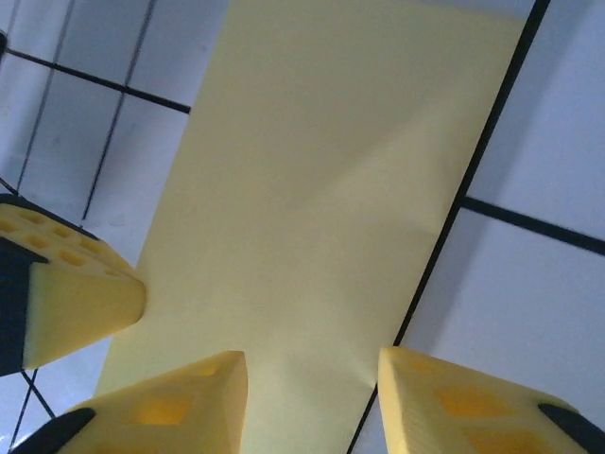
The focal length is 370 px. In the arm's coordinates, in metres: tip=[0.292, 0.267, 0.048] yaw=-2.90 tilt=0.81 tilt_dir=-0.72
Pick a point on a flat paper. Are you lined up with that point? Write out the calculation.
Flat paper: pixel (321, 189)
Spot straight below the gripper: (370, 349)
Error right in the picture ≈ -0.016 m
Error up in the picture ≈ 0.057 m
Picture right, in the arm's axes = (cos(yaw), sin(yaw)) = (cos(-2.90), sin(-2.90)) = (-0.971, -0.239)
Picture up, in the arm's axes = (-sin(yaw), cos(yaw)) = (0.239, -0.971)
Move = error right · picture right + error up · picture up = -0.016 · (-0.971, -0.239) + 0.057 · (0.239, -0.971) = (0.029, -0.052) m
Target = tip + move = (0.292, 0.267) + (0.029, -0.052) = (0.321, 0.215) m
Length of the move = √(0.029² + (-0.052)²) = 0.060 m
Lined up (within 0.02 m)? 0.060 ≥ 0.02, so no
